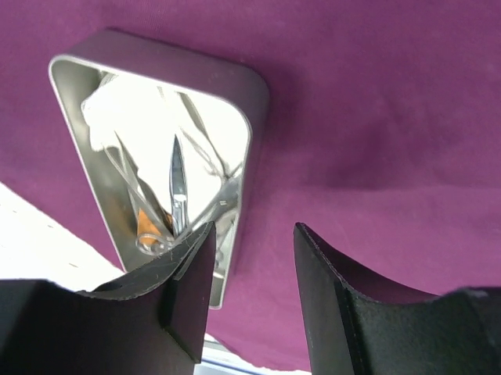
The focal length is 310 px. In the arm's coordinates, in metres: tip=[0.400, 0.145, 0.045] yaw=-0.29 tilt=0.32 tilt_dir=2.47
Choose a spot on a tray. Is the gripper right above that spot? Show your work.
Tray: pixel (236, 87)
Going straight down, the gripper lands at: (271, 185)
Offset right in the image ≈ -0.010 m
Offset up in the image ≈ 0.066 m
Image right, in the arm's axes = (cos(yaw), sin(yaw)) = (cos(-0.29), sin(-0.29)) = (0.958, -0.286)
Image up, in the arm's axes = (-sin(yaw), cos(yaw)) = (0.286, 0.958)
Move = offset right * image right + offset up * image up = -0.010 * (0.958, -0.286) + 0.066 * (0.286, 0.958) = (0.009, 0.066) m
New position = tip + move = (0.400, 0.145) + (0.009, 0.066) = (0.409, 0.211) m
Length of the move = sqrt(0.009^2 + 0.066^2) = 0.067 m
Lined up (within 0.02 m)? 0.067 >= 0.02, so no
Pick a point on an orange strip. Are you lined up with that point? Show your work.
Orange strip: pixel (146, 223)
Going straight down, the gripper lands at: (271, 185)
Offset right in the image ≈ -0.092 m
Offset up in the image ≈ -0.057 m
Image right, in the arm's axes = (cos(yaw), sin(yaw)) = (cos(-0.29), sin(-0.29)) = (0.958, -0.286)
Image up, in the arm's axes = (-sin(yaw), cos(yaw)) = (0.286, 0.958)
Move = offset right * image right + offset up * image up = -0.092 * (0.958, -0.286) + (-0.057) * (0.286, 0.958) = (-0.104, -0.028) m
New position = tip + move = (0.400, 0.145) + (-0.104, -0.028) = (0.296, 0.117) m
Length of the move = sqrt((-0.104)^2 + (-0.028)^2) = 0.108 m
Lined up (within 0.02 m)? 0.108 >= 0.02, so no
